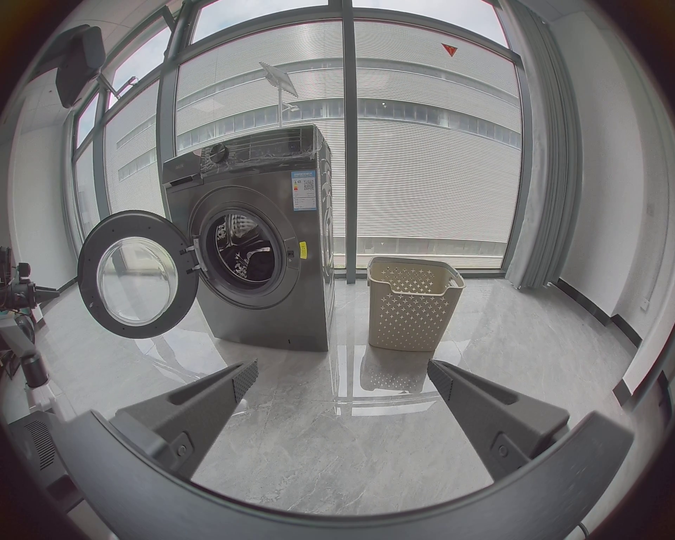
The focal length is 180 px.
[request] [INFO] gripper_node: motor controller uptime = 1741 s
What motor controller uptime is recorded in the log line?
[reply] The recorded motor controller uptime is 1741 s.
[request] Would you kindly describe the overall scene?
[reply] A dark front-loading appliance with its round door open stands on a glossy, grey marbled floor, beside a beige perforated container. Large windows behind them look out on a building with a ribbed facade, and a grey curtain hangs to the right. Two dark gripper jaws extend into the foreground of the wide-angle view.
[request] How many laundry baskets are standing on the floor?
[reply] There is one laundry basket on the floor.
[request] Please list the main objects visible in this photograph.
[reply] Washing machine, perforated basket, windows, curtain, gripper jaws
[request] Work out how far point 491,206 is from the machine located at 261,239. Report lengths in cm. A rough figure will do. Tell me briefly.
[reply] Just about 162 centimetres.
